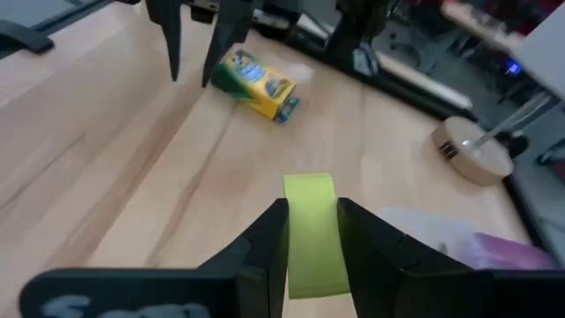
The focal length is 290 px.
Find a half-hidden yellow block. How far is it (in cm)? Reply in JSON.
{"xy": [316, 264], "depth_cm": 9.1}
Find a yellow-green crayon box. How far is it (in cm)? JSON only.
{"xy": [250, 80], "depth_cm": 37.2}
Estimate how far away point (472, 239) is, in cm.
33.0
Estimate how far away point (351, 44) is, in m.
0.522
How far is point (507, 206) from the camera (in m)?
0.474
